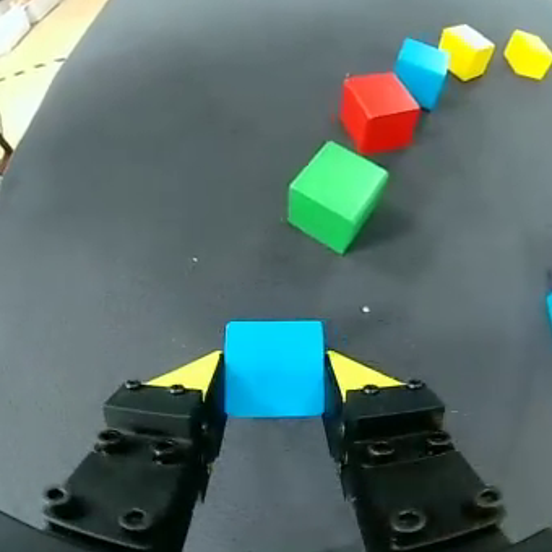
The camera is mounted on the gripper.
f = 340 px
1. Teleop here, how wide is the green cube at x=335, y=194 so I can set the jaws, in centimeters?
3.1 centimeters
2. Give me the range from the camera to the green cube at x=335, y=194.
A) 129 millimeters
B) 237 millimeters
A
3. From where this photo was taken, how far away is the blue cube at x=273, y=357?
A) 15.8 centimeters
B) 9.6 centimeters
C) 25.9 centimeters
B
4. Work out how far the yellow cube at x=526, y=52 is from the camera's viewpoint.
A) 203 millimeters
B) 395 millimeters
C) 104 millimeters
A
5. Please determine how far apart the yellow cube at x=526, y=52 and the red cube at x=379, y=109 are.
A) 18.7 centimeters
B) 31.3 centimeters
A
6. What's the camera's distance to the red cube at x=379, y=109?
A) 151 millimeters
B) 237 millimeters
A
